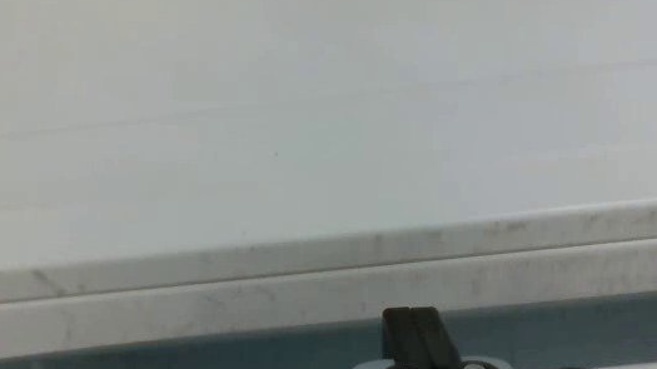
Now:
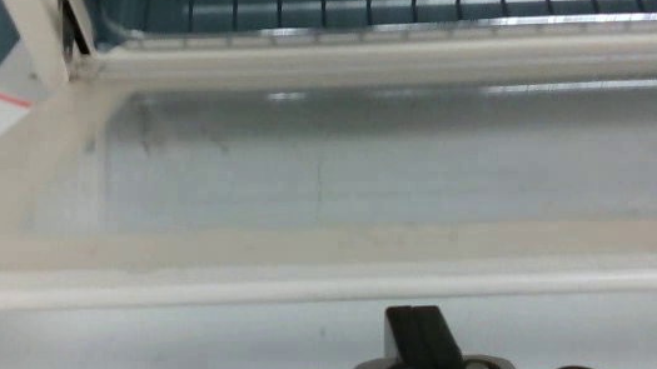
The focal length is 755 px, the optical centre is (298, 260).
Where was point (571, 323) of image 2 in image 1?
out of view
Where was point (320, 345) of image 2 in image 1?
out of view
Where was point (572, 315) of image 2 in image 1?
out of view
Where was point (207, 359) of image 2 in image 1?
out of view
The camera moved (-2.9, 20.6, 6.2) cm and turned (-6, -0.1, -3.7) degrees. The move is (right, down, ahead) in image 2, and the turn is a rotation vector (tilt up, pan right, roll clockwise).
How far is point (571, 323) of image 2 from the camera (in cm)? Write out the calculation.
In image 1: out of view, so can't triangulate
Estimated depth ≈ 34.7 cm
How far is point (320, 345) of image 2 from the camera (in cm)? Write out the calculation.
In image 1: out of view, so can't triangulate
Estimated depth ≈ 34.6 cm
